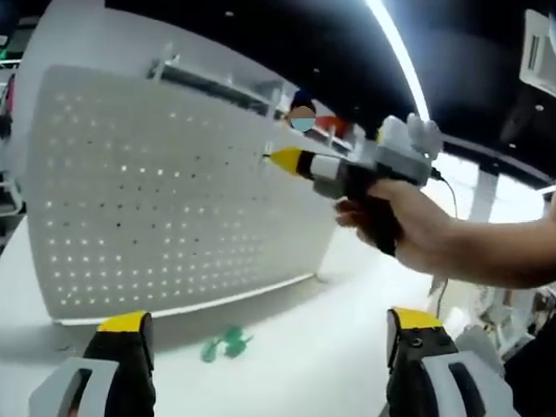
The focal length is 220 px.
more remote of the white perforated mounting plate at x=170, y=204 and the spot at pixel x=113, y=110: white perforated mounting plate at x=170, y=204
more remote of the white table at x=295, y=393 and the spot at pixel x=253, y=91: spot at pixel x=253, y=91
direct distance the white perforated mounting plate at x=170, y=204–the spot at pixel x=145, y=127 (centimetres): 12
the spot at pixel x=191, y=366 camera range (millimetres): 251
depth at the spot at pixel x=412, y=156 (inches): 7
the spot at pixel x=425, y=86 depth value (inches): 99
